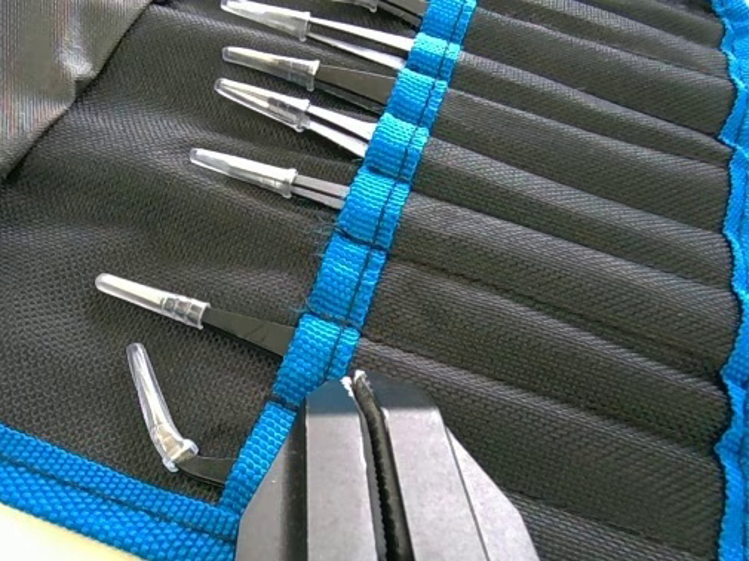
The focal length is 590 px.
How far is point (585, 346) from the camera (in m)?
0.114
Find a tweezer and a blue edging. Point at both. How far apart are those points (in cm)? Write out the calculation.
Tweezer: at (368, 89), depth ≈ 14.2 cm
Blue edging: at (745, 448), depth ≈ 11.0 cm
Difference across the image ≈ 10.7 cm
Depth difference = 14.2 − 11.0 = 3.2 cm
Distance = √(difference across the image² + depth difference²) = √(10.7² + 3.2²) = 11.2 cm
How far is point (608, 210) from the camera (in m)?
0.134
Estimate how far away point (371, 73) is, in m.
0.147
